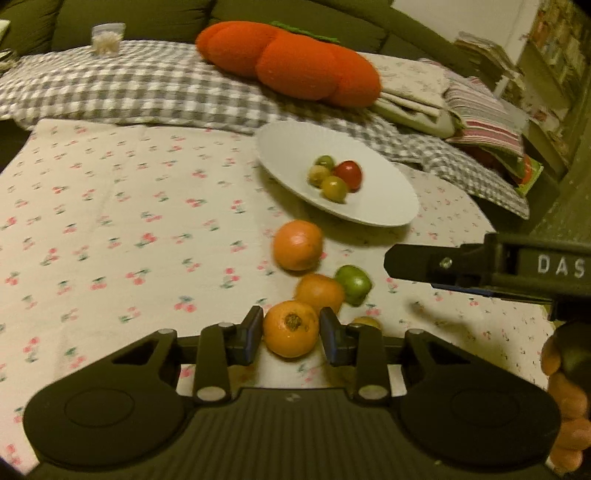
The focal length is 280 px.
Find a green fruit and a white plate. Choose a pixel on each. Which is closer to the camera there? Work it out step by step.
Green fruit: at (355, 282), depth ≈ 21.1 cm
White plate: at (290, 147), depth ≈ 33.1 cm
Compare the depths: 21.1 < 33.1
Answer: green fruit
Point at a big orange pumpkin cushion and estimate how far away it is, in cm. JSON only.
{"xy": [302, 67], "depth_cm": 33.2}
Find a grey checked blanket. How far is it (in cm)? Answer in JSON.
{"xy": [157, 82], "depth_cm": 30.7}
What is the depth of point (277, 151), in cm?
30.9
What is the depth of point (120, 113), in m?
0.29
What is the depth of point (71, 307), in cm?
13.9
